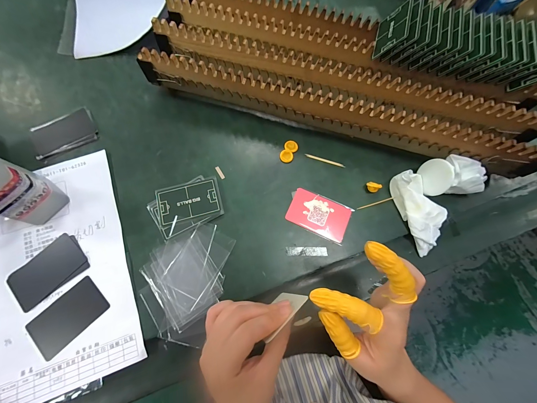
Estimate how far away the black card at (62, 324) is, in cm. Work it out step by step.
Edges: (35, 345), (100, 291)
Actual span: about 10.4 cm
Apparent span = sqrt((100 - 35)^2 + (345 - 291)^2) = 85 px
Focal length: about 230 px
Depth = focal length * actual span / apparent span = 230 * 10.4 / 85 = 28.1 cm
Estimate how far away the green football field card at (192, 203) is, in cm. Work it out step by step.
Edges: (158, 210), (219, 193)
Actual span: about 9.1 cm
Apparent span = sqrt((219 - 158)^2 + (210 - 193)^2) = 63 px
Depth = focal length * actual span / apparent span = 230 * 9.1 / 63 = 33.2 cm
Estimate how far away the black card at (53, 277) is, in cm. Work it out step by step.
Edges: (14, 295), (80, 247)
Actual span: about 10.8 cm
Apparent span = sqrt((80 - 14)^2 + (295 - 247)^2) = 82 px
Depth = focal length * actual span / apparent span = 230 * 10.8 / 82 = 30.3 cm
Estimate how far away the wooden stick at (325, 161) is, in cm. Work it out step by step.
Edges: (304, 154), (345, 166)
Actual span: about 6.6 cm
Apparent span = sqrt((345 - 304)^2 + (166 - 154)^2) = 43 px
Depth = focal length * actual span / apparent span = 230 * 6.6 / 43 = 35.3 cm
